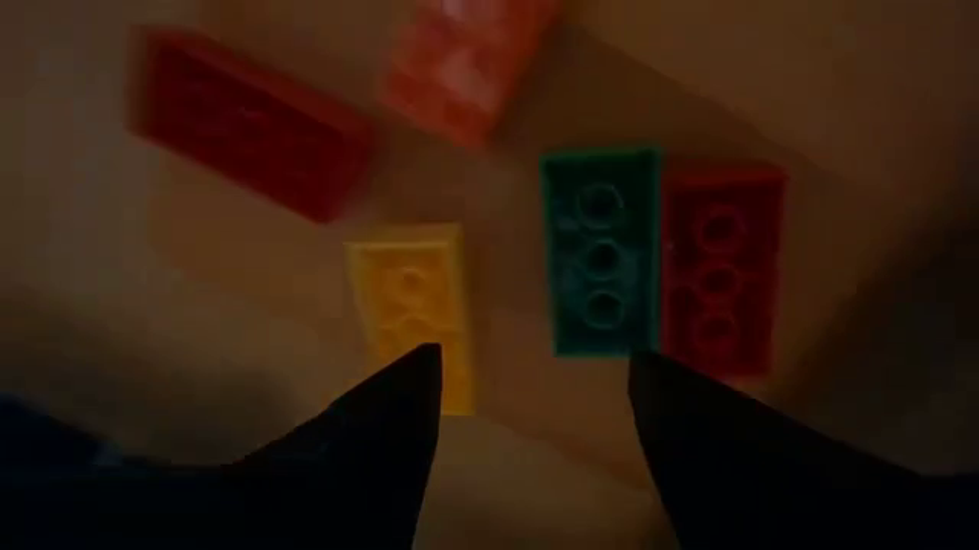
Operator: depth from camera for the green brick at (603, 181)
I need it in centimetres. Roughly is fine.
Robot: 14 cm
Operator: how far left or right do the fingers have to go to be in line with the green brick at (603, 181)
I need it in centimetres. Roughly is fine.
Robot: 2 cm to the right
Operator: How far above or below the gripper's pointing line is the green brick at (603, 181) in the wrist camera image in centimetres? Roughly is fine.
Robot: 3 cm up
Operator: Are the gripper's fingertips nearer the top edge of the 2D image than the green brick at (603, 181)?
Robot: no
